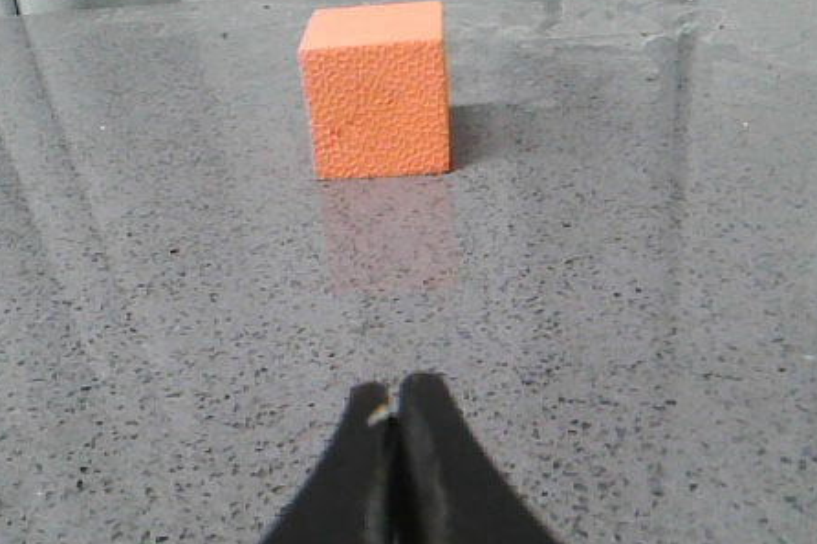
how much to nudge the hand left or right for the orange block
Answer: Left: 0.013 m.
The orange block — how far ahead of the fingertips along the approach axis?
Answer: Roughly 0.265 m.
